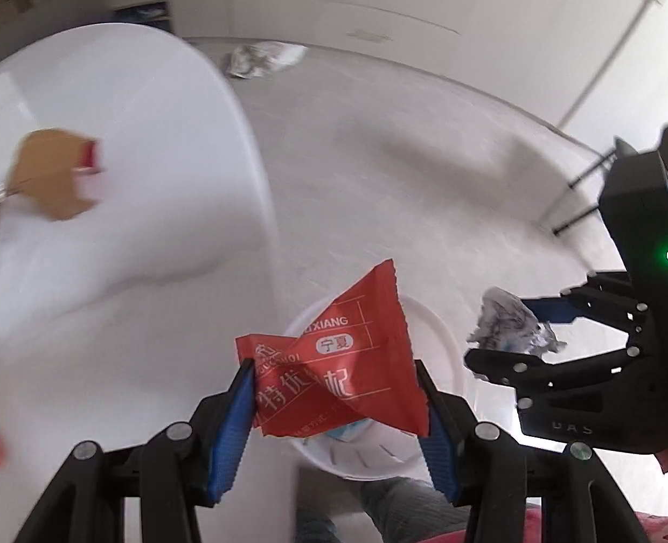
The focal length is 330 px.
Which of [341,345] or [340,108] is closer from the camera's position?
[341,345]

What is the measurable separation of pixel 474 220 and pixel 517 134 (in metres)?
0.738

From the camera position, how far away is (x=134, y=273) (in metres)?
0.184

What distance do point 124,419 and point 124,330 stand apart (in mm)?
53

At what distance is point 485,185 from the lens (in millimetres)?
1243

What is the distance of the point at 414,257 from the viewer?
3.469 feet

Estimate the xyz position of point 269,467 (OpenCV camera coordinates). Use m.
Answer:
(-0.034, 0.102, 0.151)

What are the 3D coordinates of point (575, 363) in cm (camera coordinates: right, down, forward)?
(11.5, 4.1, 12.3)

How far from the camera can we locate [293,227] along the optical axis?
3.433 ft

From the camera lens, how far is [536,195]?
4.194 feet

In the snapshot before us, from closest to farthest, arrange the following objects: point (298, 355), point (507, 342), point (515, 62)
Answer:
point (298, 355) < point (507, 342) < point (515, 62)

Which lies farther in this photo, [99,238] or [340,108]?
[340,108]

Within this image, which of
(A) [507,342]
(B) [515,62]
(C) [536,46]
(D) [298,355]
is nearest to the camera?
(D) [298,355]

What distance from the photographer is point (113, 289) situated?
178 mm

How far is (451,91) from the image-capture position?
4.864 feet

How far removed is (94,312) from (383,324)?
7.09 inches

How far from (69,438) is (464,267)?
3.666 feet

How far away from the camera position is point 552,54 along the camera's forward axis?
3.640 feet

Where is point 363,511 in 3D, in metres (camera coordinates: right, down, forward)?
(0.083, 0.643, 0.724)

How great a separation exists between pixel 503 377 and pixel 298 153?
3.792ft

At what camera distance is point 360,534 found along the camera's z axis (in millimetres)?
692

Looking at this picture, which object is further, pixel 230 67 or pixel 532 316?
pixel 230 67

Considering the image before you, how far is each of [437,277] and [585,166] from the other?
1.392 m
